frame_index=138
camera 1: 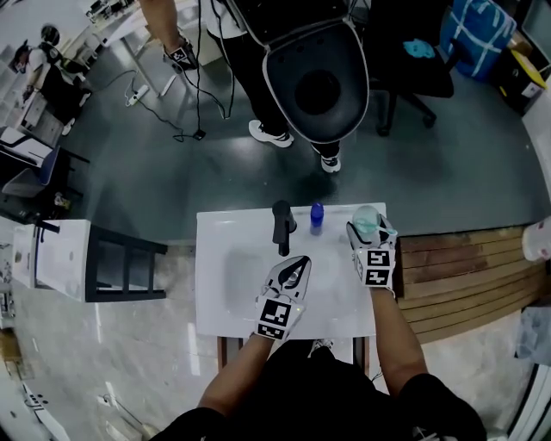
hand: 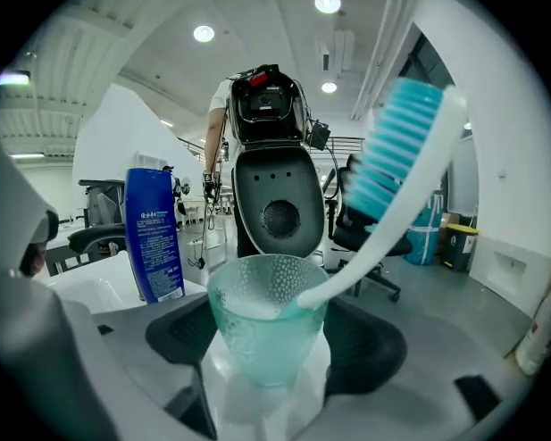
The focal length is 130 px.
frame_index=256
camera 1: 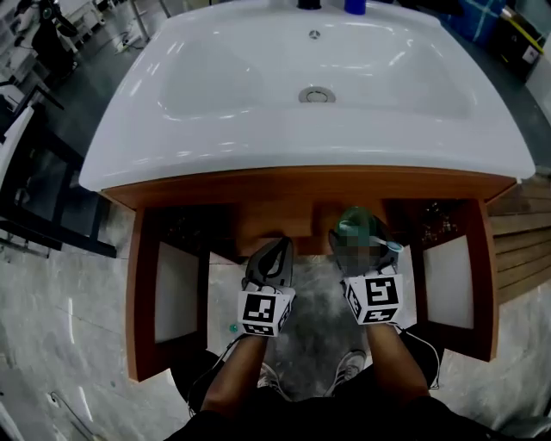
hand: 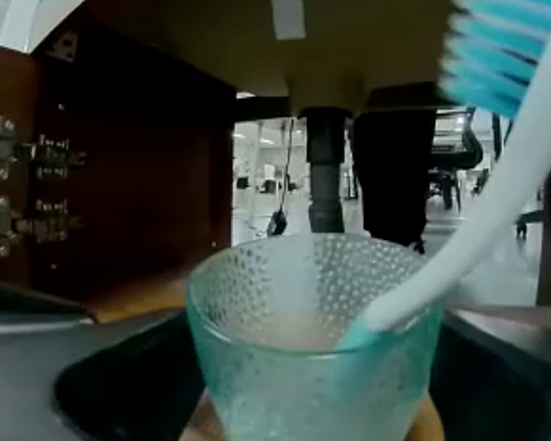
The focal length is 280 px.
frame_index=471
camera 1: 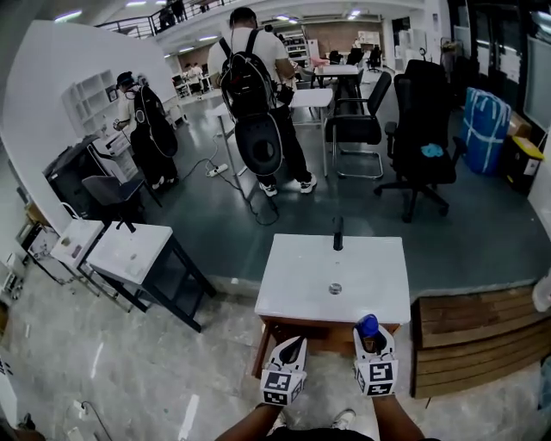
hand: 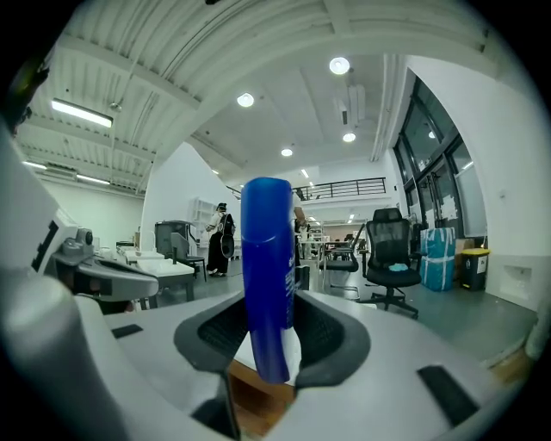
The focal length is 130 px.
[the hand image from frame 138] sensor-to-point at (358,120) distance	14.7 ft
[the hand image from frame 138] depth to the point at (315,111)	15.4 ft
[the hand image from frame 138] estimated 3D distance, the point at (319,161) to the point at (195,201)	15.6 ft
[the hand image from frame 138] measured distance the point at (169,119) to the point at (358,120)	29.0 ft
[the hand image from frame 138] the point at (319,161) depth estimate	16.7 ft
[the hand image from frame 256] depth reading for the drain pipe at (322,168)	0.9 ft
